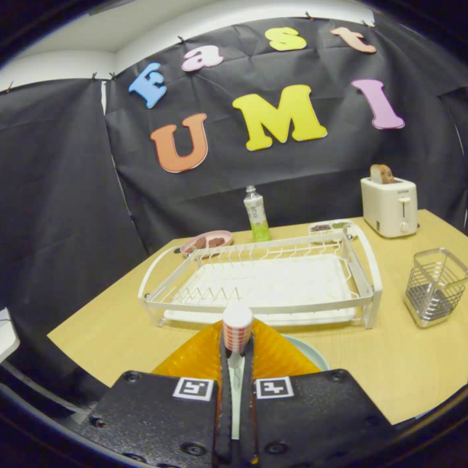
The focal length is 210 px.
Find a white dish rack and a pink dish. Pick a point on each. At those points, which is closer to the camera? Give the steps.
White dish rack: at (265, 282), depth ≈ 46.1 cm
Pink dish: at (209, 237), depth ≈ 87.4 cm
Depths: 46.1 < 87.4
Answer: white dish rack
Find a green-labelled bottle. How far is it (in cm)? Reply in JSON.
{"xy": [256, 215], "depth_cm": 67.6}
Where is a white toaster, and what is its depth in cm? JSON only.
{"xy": [389, 204], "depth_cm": 47.3}
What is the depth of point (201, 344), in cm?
10.5
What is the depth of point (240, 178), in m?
0.92
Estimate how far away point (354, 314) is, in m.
0.28
